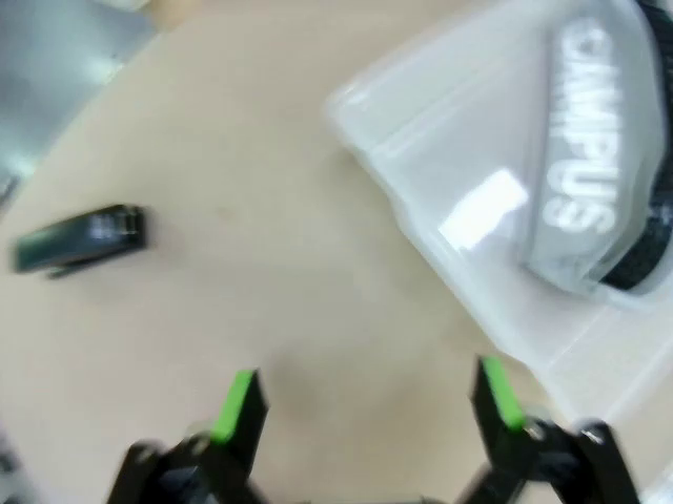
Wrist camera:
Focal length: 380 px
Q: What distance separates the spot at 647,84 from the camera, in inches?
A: 8.1
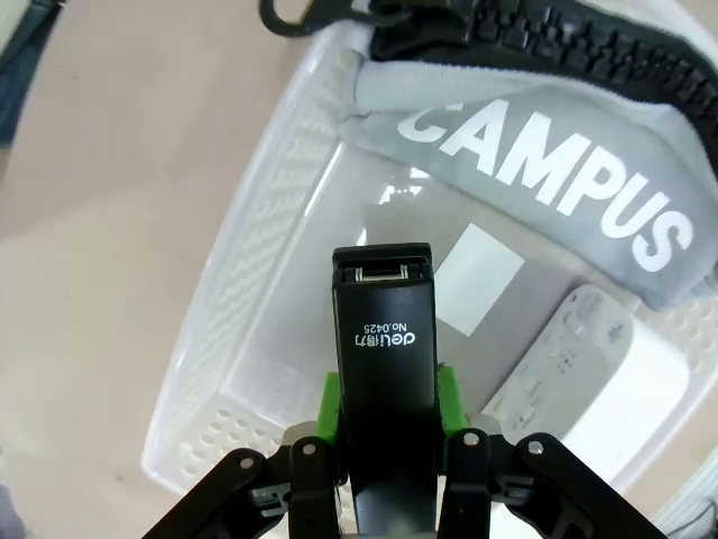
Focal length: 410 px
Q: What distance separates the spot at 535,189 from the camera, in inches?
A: 6.5
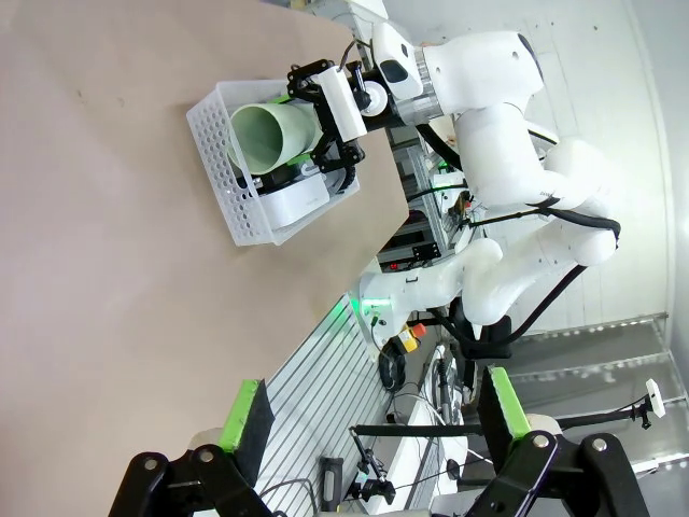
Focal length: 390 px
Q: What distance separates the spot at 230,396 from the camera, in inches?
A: 18.2
